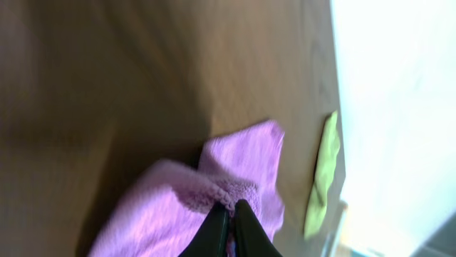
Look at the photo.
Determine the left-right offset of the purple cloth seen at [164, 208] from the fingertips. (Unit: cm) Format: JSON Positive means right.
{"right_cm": -4.4}

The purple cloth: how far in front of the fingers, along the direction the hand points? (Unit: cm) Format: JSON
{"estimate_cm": 4.8}

